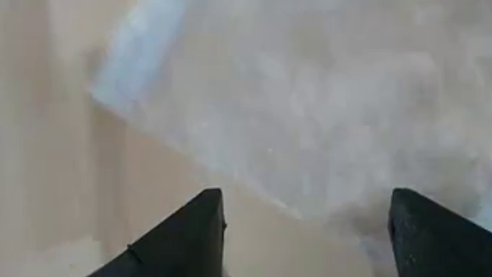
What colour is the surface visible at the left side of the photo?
light brown or beige
Would the spot seen at (349, 59) remain out ahead of the end effector after it moves 0.03 m forward?
Yes.
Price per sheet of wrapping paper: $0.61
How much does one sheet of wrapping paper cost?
$0.61
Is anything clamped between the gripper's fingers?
no, nothing
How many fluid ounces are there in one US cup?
8 fluid ounces
Please report the up or down distance, in the wrist camera image, between the gripper's pointing line and the spot seen at (349, 59).
Up by 0.021 m.
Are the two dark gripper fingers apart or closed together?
apart
Sideways, where's the spot seen at (349, 59) compared to the fingertips?
Right by 0.014 m.
